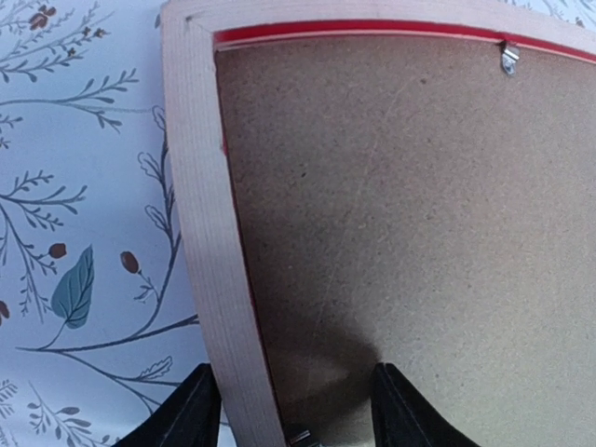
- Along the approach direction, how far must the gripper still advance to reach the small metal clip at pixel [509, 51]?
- 6.0 centimeters
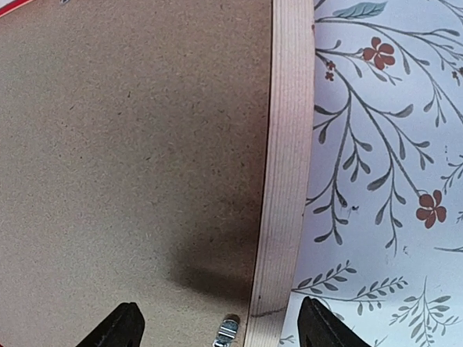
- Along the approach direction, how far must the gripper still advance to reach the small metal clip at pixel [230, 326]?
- 1.3 centimeters
